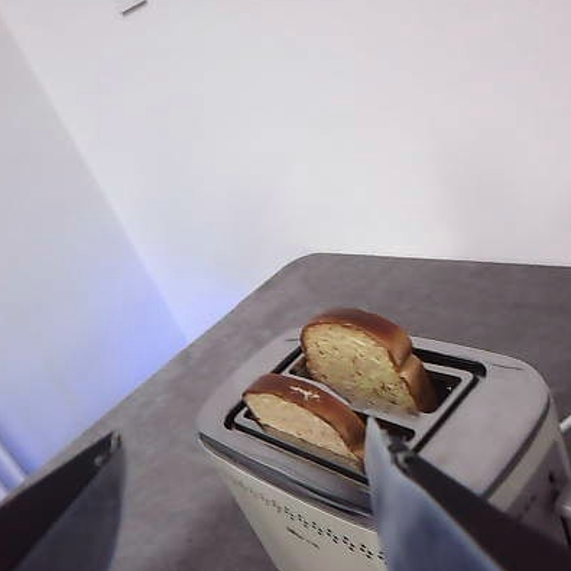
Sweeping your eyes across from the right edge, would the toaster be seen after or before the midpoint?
before
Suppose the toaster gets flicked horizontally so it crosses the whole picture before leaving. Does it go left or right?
left
